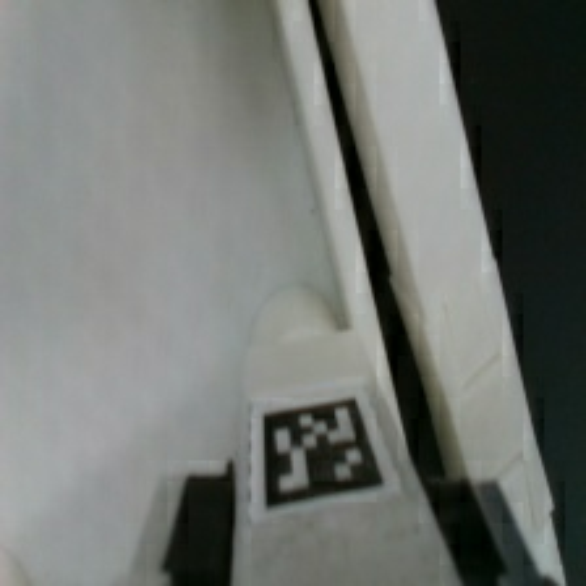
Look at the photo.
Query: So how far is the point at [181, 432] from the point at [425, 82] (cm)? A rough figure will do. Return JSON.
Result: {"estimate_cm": 10}
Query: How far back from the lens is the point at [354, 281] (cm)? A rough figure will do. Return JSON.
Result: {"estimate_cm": 11}
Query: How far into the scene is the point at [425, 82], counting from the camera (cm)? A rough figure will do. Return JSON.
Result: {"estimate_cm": 10}
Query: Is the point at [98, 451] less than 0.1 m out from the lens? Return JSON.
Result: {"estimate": false}
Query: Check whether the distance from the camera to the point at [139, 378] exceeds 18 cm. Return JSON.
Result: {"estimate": false}
